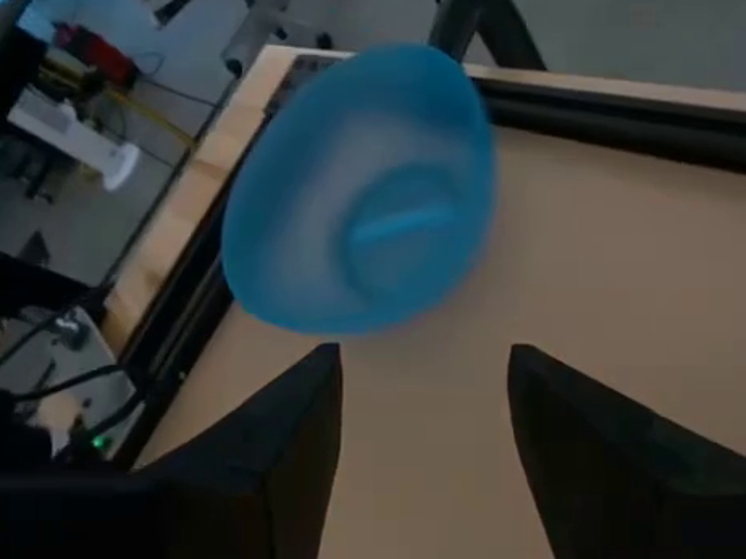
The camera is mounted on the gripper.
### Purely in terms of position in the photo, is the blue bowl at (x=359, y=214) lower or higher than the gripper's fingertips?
Higher.

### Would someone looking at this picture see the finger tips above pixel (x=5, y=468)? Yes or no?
Yes.

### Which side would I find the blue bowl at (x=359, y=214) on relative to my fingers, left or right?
Left.

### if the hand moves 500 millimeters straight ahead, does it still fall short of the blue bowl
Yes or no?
No.

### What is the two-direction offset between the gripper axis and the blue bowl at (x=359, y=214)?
20 millimeters to the left, 32 millimeters down.

